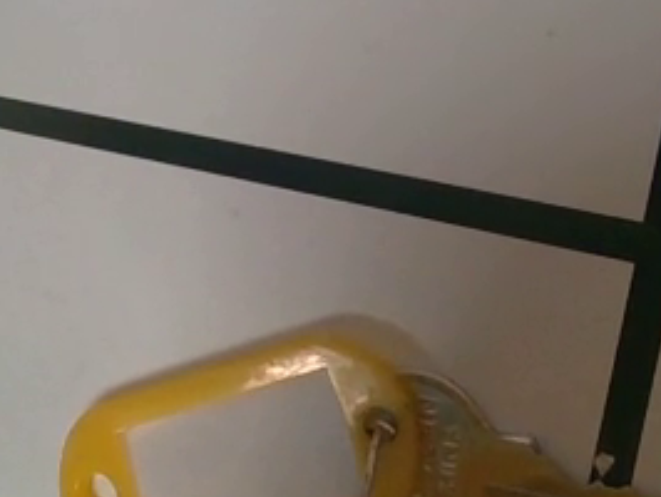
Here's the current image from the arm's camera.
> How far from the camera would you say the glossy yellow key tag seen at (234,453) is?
about 11.4 centimetres
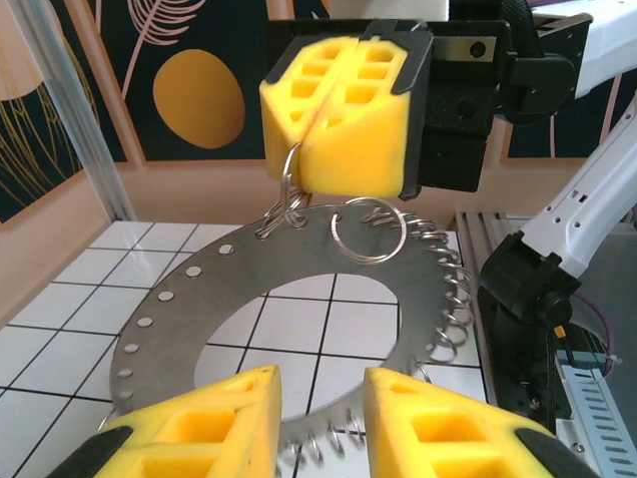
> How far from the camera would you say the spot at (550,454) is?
about 5.8 centimetres
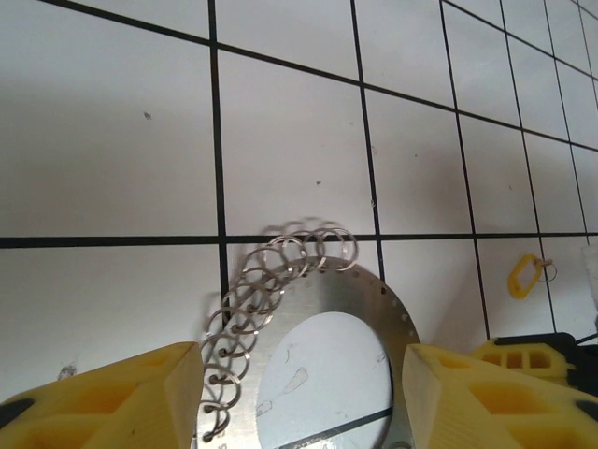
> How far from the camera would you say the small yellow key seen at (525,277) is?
about 30.6 centimetres
